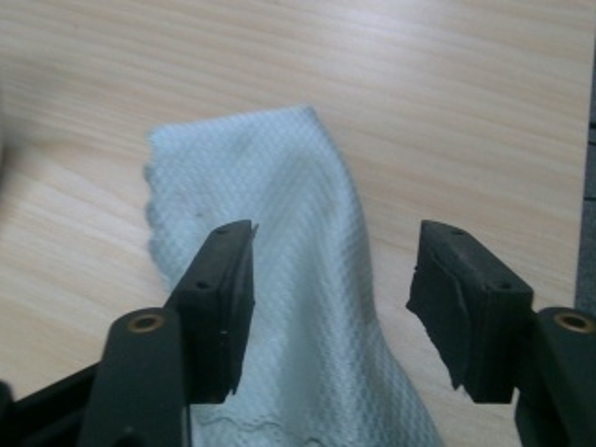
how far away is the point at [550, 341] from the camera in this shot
around 6 cm
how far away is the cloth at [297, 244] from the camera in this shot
around 14 cm
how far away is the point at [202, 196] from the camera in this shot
around 16 cm
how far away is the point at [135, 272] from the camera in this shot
around 15 cm
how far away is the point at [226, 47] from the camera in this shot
around 20 cm
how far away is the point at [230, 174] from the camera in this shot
around 16 cm
